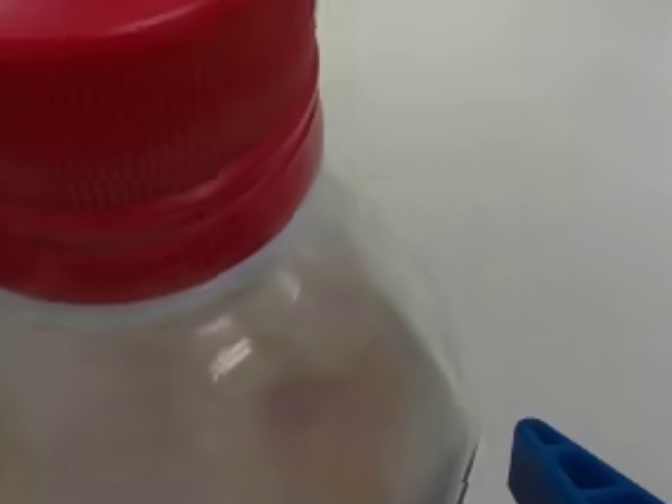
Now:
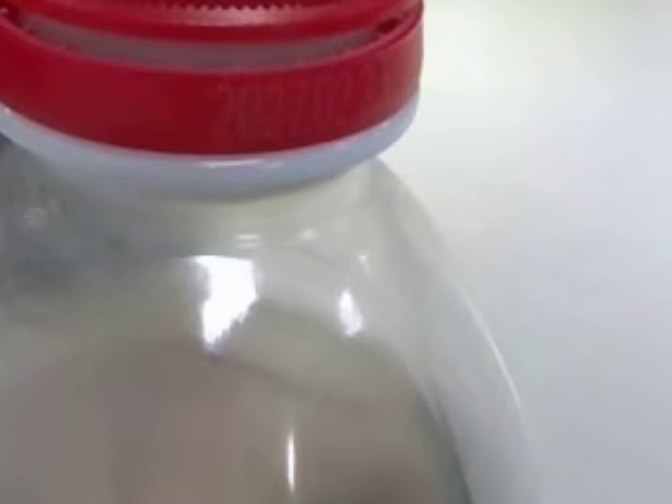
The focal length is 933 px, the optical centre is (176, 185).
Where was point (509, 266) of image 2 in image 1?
[492, 181]
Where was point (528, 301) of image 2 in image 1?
[510, 212]
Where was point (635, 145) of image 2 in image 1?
[607, 67]
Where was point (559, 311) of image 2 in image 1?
[539, 220]
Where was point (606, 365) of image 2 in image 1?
[583, 266]
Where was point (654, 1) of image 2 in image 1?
out of view
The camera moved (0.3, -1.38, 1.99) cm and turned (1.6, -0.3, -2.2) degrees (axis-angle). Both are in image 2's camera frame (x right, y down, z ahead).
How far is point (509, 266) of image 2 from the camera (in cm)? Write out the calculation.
Match in image 1: (492, 181)
Lens distortion: small
Without the rotation = (492, 181) rotated by (-1.6, 0.3, 2.2) degrees = (497, 219)
Parallax in y = 219 - 266 = -47 px
Pixels from centre = 219 - 185 = 34 px
Depth = (focal length * move down - pixels from centre * move ahead) / parallax = (933 * (-1.38) - 34 * 1.99) / (-47) = (-1287.54 - 67.66) / (-47) = -1355.2 / (-47) = 28.8 cm
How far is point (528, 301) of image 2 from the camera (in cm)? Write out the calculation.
Match in image 1: (510, 212)
Lens distortion: small
Without the rotation = (510, 212) rotated by (-1.6, 0.3, 2.2) degrees = (514, 251)
Parallax in y = 251 - 301 = -50 px
Pixels from centre = 251 - 185 = 66 px
Depth = (focal length * move down - pixels from centre * move ahead) / parallax = (933 * (-1.38) - 66 * 1.99) / (-50) = (-1287.54 - 131.34) / (-50) = -1418.88 / (-50) = 28.4 cm
